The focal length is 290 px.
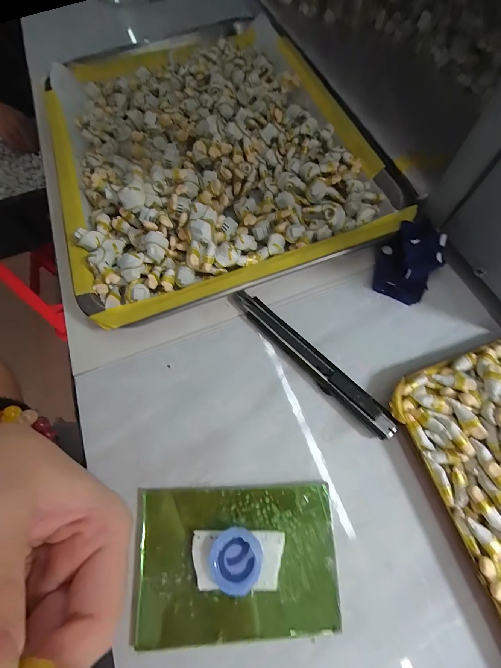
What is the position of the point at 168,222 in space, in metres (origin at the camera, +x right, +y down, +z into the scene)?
(-0.055, -0.075, 0.194)

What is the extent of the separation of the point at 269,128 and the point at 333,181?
8.4cm

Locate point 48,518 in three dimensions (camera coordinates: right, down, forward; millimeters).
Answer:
(-84, 76, 119)

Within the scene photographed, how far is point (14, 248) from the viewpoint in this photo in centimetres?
55.9

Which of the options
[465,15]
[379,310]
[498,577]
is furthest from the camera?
[465,15]

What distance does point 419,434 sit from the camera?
162mm

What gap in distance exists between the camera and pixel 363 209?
21.5 cm

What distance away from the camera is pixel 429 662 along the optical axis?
0.446ft

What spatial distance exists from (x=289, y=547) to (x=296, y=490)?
27 millimetres

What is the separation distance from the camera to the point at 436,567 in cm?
14.9

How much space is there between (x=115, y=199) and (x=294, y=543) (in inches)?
10.14

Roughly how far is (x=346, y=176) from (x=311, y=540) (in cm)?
25.6

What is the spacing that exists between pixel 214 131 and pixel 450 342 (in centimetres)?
23.1

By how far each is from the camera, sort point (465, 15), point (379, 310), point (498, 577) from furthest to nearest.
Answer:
1. point (465, 15)
2. point (379, 310)
3. point (498, 577)

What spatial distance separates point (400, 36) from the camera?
30.9 centimetres

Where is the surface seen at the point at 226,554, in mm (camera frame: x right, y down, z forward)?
(-12, 115, 150)

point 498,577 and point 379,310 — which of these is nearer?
point 498,577

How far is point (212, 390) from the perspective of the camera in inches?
7.51

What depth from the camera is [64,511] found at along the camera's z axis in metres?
0.122

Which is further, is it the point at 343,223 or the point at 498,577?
the point at 343,223

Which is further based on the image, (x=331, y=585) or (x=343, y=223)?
(x=343, y=223)

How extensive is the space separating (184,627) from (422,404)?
17.1cm

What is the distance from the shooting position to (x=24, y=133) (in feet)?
2.016
